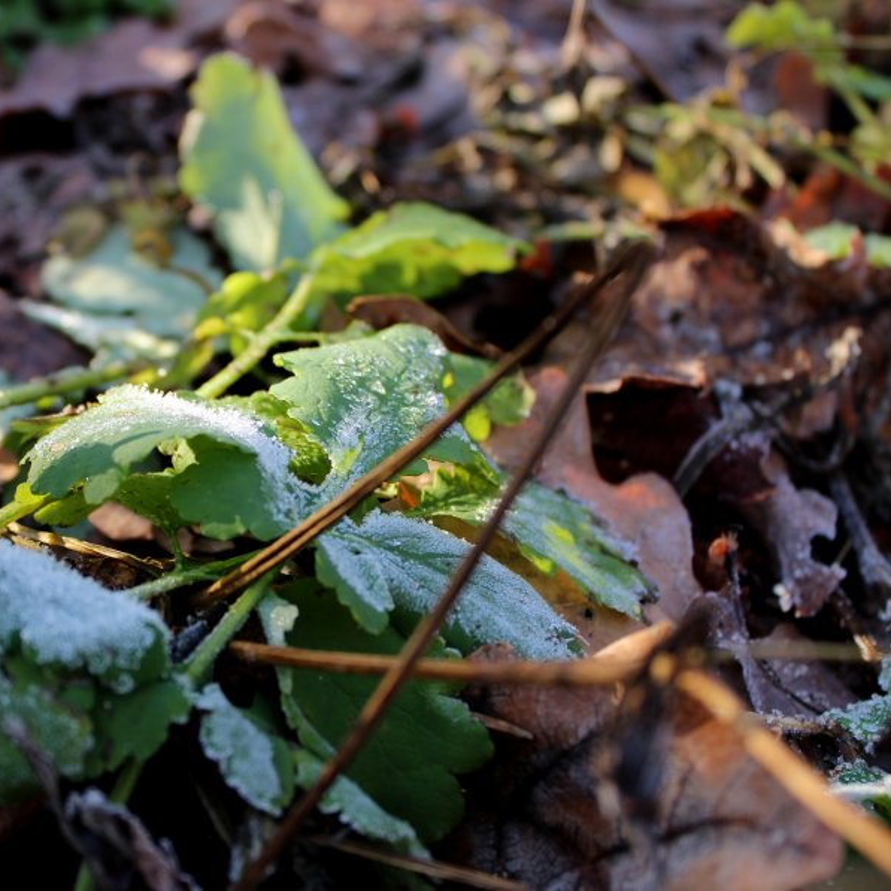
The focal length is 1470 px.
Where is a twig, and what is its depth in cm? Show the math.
Location: (460, 575)
Edges: (254, 884), (652, 252)
Size in pixels = √((652 - 254)² + (884 - 252)²) = 747 px
True size ≈ 8.6 cm
Depth = focal length × true size / size in pixels = 1470 × 8.6 / 747 = 16.9 cm
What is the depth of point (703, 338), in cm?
28.3
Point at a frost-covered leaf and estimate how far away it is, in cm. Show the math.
Location: (164, 426)
Edges: (45, 438), (299, 482)
Size in pixels = √((299 - 45)² + (482 - 438)²) = 258 px
True size ≈ 3.4 cm
Depth = focal length × true size / size in pixels = 1470 × 3.4 / 258 = 19.4 cm
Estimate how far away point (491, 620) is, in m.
0.197
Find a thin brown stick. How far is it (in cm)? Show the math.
Location: (517, 667)
Edges: (235, 654), (861, 658)
Size in pixels = √((861 - 235)² + (658 - 654)²) = 626 px
True size ≈ 7.3 cm
Depth = focal length × true size / size in pixels = 1470 × 7.3 / 626 = 17.1 cm
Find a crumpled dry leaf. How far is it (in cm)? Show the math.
Location: (614, 505)
Edges: (530, 376), (700, 591)
Size in pixels = √((700 - 530)² + (591 - 376)²) = 274 px
True size ≈ 4.6 cm
Depth = focal length × true size / size in pixels = 1470 × 4.6 / 274 = 24.7 cm
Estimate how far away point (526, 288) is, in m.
0.309
